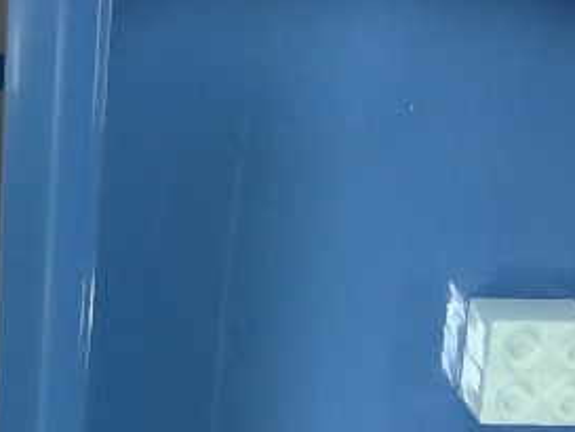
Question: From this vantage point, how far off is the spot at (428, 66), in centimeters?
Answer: 27.9

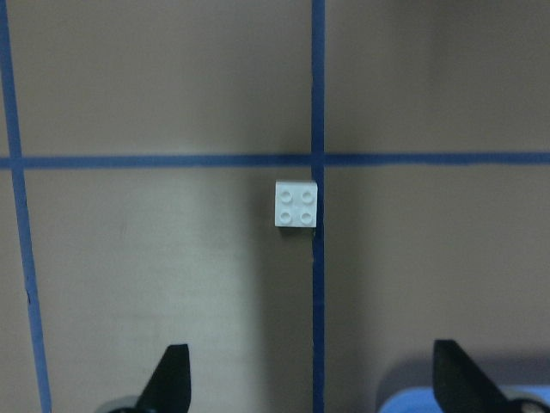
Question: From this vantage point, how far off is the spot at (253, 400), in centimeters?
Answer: 36.1

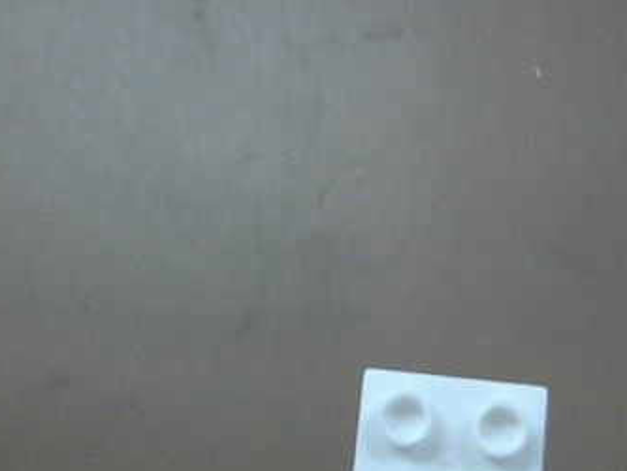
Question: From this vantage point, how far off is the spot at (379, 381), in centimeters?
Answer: 14.9

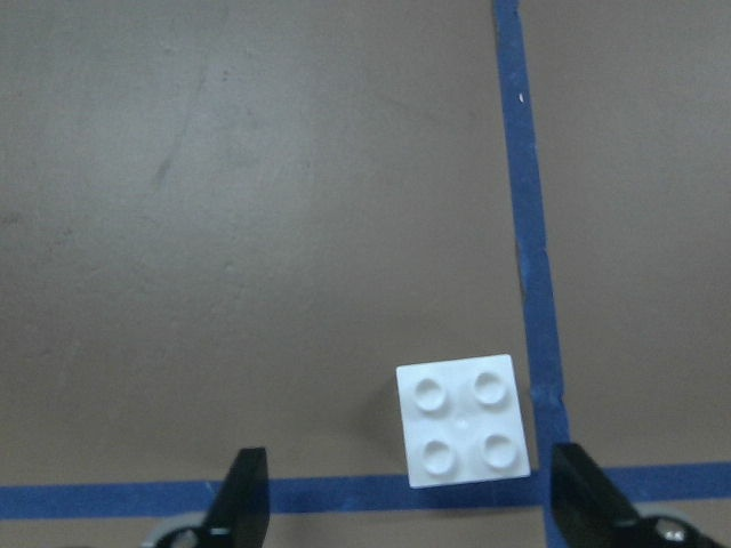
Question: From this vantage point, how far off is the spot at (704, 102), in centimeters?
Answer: 17.9

